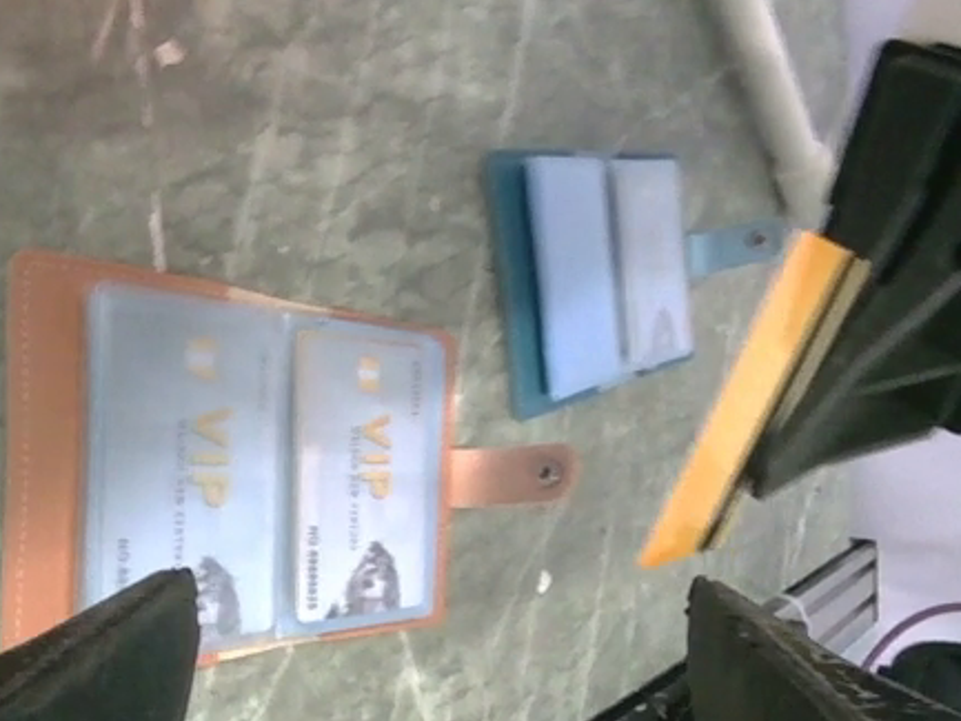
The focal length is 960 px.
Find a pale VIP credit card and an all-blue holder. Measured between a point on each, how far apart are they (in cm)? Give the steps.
Pale VIP credit card: at (185, 489), depth ≈ 25.1 cm
All-blue holder: at (602, 260), depth ≈ 41.1 cm
Difference across the image ≈ 16.2 cm
Depth difference = 41.1 - 25.1 = 16.0 cm
Straight-line distance = √(difference across the image² + depth difference²) = √(16.2² + 16.0²) = 22.8 cm
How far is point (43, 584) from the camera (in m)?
0.23
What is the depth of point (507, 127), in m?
0.37
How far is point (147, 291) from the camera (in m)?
0.24
